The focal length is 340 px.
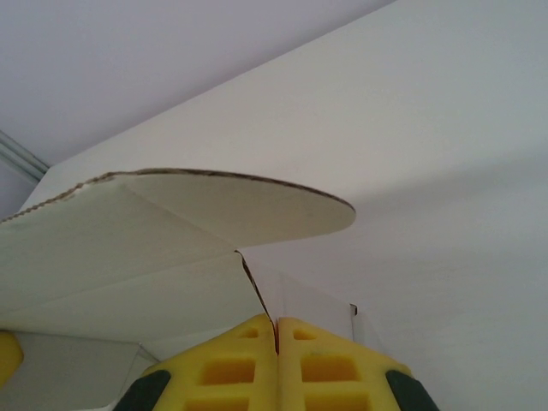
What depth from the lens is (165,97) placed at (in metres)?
0.58

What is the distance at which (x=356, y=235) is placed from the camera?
9.13 inches

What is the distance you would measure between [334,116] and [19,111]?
25.09 inches

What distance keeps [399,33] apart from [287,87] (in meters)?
0.14

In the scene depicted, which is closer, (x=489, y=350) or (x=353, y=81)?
(x=489, y=350)

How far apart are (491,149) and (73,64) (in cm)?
61.4

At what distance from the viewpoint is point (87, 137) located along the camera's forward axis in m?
0.67

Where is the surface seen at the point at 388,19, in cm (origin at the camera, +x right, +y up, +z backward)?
(13.1, 21.6, -38.6)

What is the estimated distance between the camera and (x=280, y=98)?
39.4 centimetres

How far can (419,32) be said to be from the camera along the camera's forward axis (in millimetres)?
340

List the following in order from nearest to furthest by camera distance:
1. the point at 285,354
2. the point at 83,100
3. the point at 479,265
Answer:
1. the point at 285,354
2. the point at 479,265
3. the point at 83,100

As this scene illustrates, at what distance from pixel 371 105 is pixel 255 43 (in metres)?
0.27

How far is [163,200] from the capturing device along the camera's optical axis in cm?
6.6

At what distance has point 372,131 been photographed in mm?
286

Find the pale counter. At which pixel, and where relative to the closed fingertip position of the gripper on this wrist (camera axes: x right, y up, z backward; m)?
(445,171), offset (0.115, 0.059, -0.134)

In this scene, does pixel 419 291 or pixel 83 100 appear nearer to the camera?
pixel 419 291

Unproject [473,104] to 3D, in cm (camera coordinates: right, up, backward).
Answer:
(15.0, 7.7, -25.1)

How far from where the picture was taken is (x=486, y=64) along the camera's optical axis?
268 millimetres

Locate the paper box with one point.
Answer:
(171,231)
